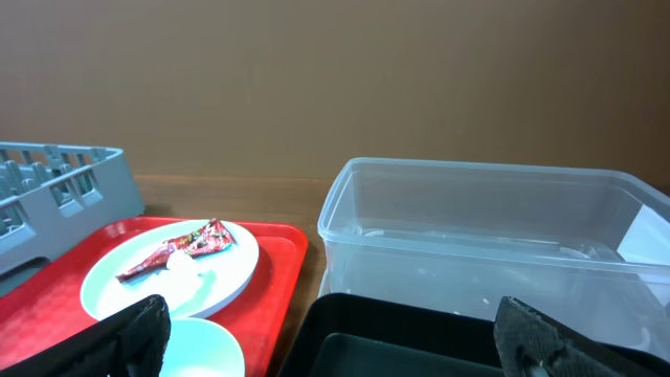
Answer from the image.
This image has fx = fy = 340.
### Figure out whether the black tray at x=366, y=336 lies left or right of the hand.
Right

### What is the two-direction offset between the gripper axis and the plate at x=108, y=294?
23.9 cm to the left and 18.1 cm down

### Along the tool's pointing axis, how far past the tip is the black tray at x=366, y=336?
15.1 cm

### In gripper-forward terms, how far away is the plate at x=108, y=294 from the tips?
20.5 cm

